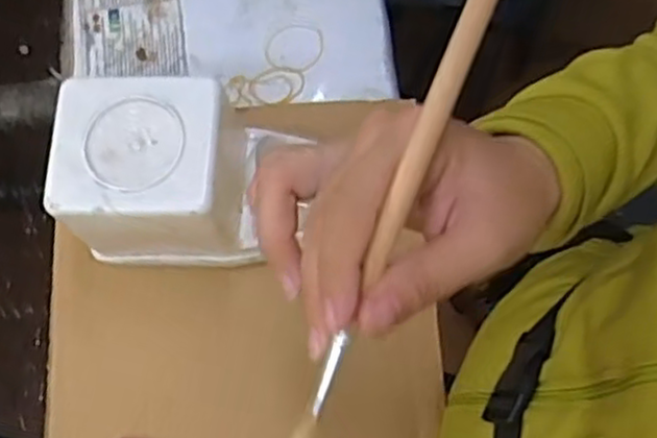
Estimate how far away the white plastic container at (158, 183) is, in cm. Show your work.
Edges: (51, 140), (307, 140)
Actual size ≈ 18.2 cm
Size in the image = 307 - 51 = 256 px
Focal length ≈ 740 px
Distance = focal length × actual size / size in the image = 740 × 18.2 / 256 = 52.6 cm
